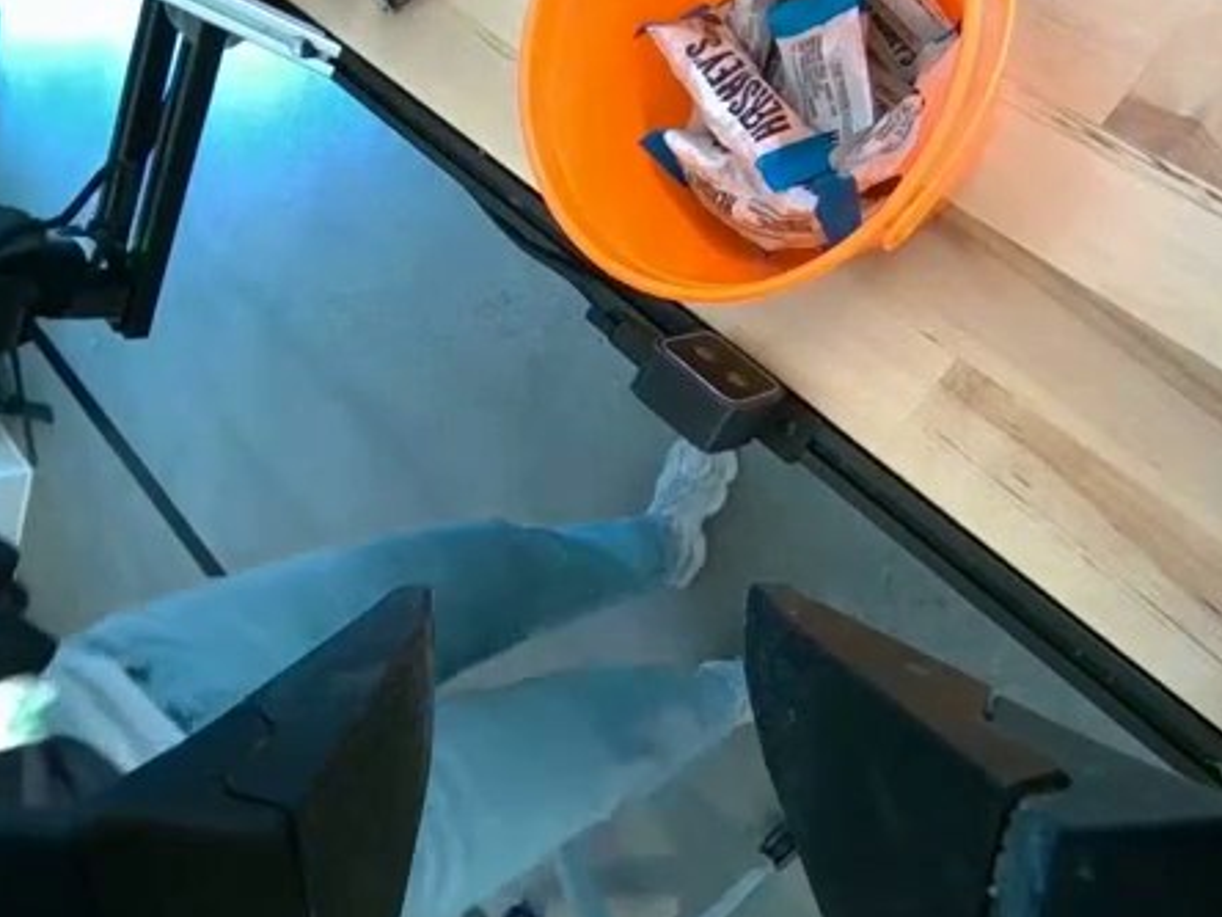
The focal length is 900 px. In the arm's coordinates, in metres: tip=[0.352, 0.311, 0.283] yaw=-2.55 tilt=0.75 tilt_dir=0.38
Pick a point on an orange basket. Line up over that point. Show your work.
Orange basket: pixel (601, 95)
Spot straight below the gripper: (1091, 391)
Gap right in the image: about -0.154 m
Gap up in the image: about 0.105 m
Image right, in the arm's axes = (cos(yaw), sin(yaw)) = (cos(-2.55), sin(-2.55)) = (-0.830, -0.558)
Image up, in the arm's axes = (-sin(yaw), cos(yaw)) = (0.558, -0.830)
Move = gap right * image right + gap up * image up = -0.154 * (-0.830, -0.558) + 0.105 * (0.558, -0.830) = (0.186, -0.001) m
Target = tip + move = (0.352, 0.311) + (0.186, -0.001) = (0.538, 0.310) m
Distance to move = sqrt(0.186^2 + (-0.001)^2) = 0.186 m
Lined up before moving (within 0.02 m)? 0.186 >= 0.02, so no
